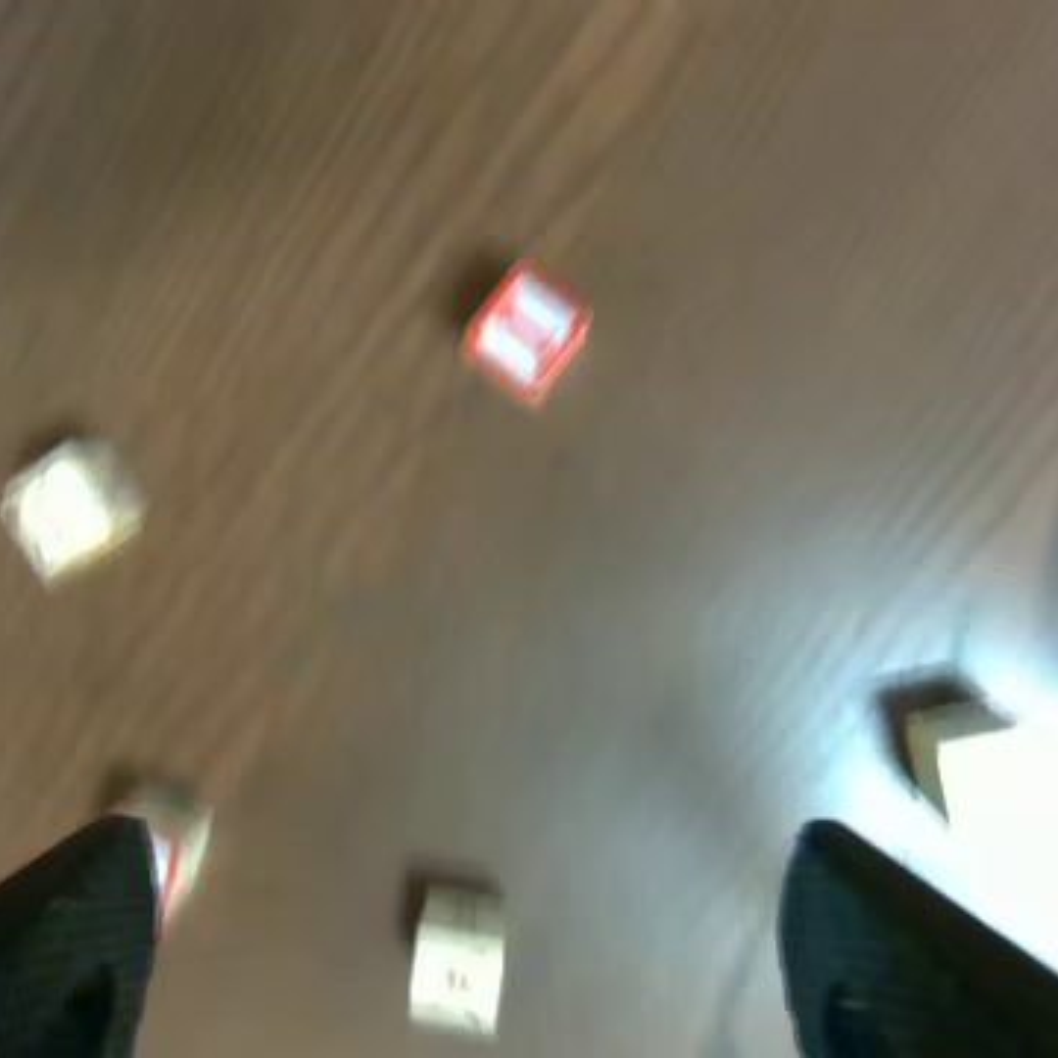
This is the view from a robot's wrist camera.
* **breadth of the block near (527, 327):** 3.2 cm.
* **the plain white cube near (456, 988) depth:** 33.0 cm.
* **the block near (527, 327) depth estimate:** 30.1 cm.
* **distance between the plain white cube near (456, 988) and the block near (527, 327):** 22.6 cm.
